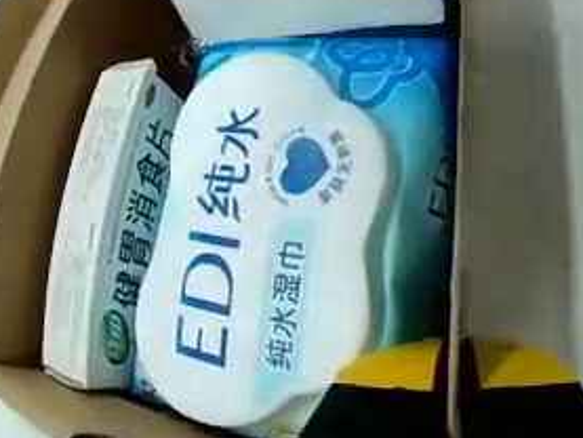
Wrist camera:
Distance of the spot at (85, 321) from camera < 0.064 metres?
no

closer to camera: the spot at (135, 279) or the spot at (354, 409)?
the spot at (354, 409)

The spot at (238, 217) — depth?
0.125 metres

